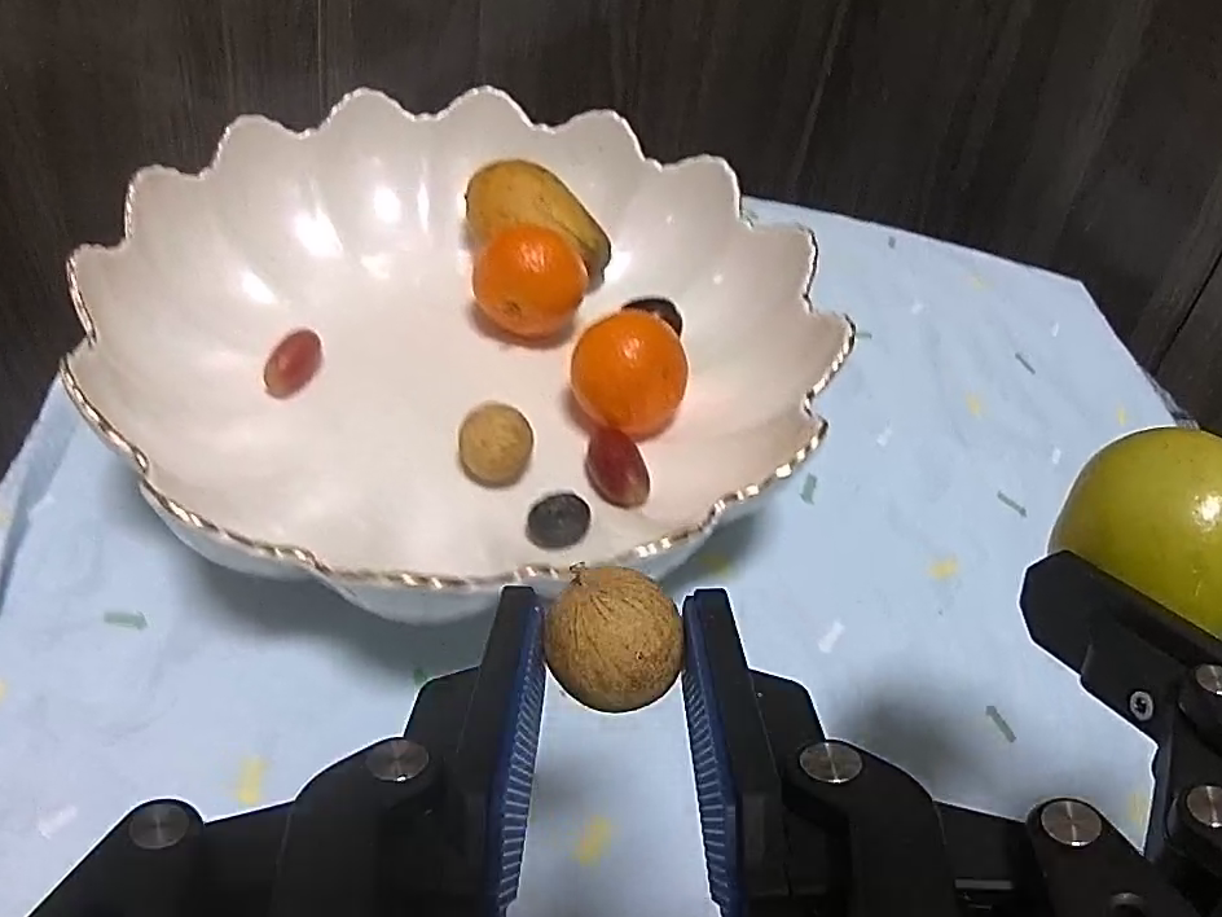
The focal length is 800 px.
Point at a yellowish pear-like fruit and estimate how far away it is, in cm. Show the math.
Location: (513, 194)
Edge pixels: (466, 194), (603, 229)
Span in the image = √((603 - 466)² + (229 - 194)²) = 141 px
Real span ≈ 6.5 cm
Distance = focal length · real span / span in the image = 800 · 6.5 / 141 = 36.9 cm
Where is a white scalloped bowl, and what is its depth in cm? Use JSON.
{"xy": [209, 308], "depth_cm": 29.8}
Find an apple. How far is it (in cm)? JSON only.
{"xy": [1169, 522], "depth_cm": 11.3}
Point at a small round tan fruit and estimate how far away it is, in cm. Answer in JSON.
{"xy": [612, 639], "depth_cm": 10.8}
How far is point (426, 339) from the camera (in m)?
0.328
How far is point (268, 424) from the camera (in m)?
0.278
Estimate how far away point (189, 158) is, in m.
0.440
